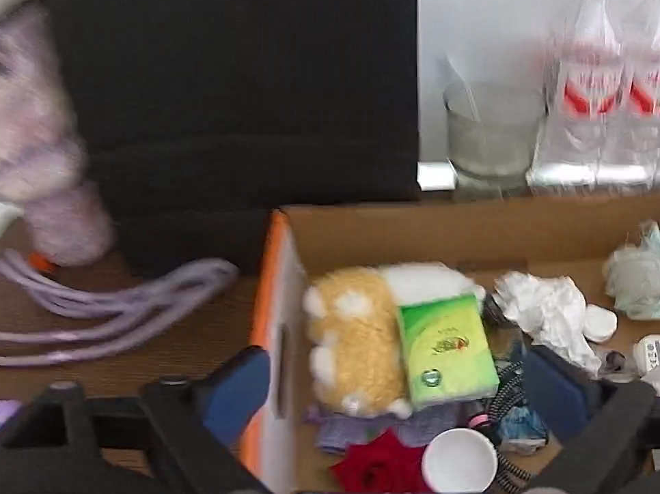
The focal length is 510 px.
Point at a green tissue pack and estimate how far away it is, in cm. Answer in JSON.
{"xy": [447, 344], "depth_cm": 28.8}
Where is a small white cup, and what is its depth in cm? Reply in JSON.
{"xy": [460, 463], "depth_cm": 25.7}
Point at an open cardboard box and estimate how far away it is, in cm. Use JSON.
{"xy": [605, 221], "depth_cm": 37.7}
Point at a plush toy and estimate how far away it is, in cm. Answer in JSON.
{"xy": [359, 338], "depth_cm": 29.4}
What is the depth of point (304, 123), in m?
0.329
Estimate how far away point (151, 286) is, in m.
0.387
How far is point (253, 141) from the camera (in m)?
0.337
